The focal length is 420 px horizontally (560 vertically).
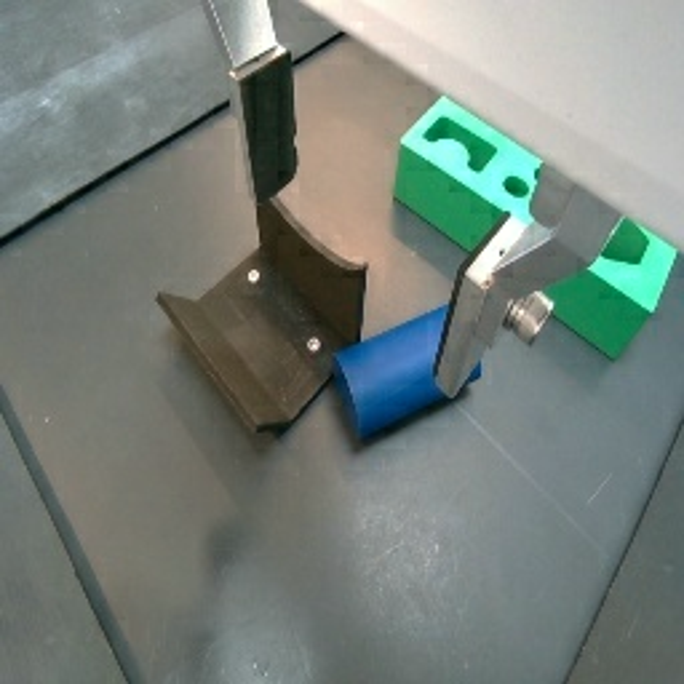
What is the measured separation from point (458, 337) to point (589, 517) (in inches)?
9.09

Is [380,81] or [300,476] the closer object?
[300,476]

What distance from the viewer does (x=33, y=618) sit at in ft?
0.739

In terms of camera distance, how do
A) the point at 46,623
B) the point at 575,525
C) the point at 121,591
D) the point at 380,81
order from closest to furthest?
1. the point at 46,623
2. the point at 121,591
3. the point at 575,525
4. the point at 380,81

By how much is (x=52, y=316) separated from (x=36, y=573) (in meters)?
0.173

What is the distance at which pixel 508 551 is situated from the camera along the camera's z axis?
273mm

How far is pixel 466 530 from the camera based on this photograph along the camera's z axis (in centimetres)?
27.9

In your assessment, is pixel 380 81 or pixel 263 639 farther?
pixel 380 81

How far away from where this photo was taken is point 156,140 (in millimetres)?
444

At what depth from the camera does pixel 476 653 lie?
0.247 meters

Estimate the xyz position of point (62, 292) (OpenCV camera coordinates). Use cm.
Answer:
(-23.7, -3.2, 36.1)

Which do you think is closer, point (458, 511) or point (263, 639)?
point (263, 639)

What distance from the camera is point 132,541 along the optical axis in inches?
10.68

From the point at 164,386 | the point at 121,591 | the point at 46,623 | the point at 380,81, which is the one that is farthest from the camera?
the point at 380,81

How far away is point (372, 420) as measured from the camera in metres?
0.287

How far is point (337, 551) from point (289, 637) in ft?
0.157

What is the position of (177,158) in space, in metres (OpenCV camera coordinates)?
(-0.167, -0.147, 0.443)

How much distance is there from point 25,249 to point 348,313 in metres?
0.307

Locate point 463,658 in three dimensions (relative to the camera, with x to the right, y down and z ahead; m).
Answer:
(0.077, 0.141, 0.245)

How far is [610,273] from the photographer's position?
317 mm

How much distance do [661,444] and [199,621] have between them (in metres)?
0.339

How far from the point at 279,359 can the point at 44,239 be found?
25.1 centimetres

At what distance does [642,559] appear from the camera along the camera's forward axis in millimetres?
259
